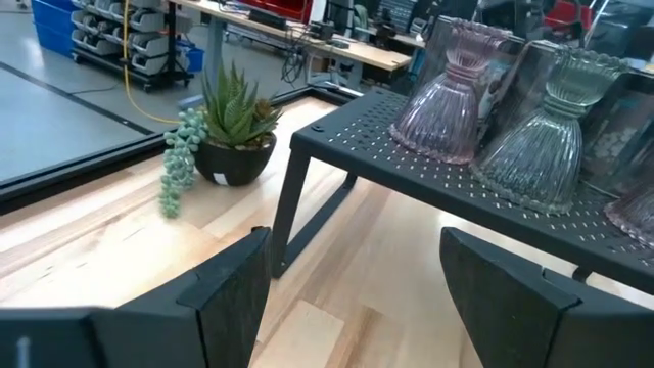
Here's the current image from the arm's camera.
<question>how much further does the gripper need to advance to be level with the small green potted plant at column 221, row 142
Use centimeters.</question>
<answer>25.4</answer>
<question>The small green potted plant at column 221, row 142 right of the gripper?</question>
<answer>nope</answer>
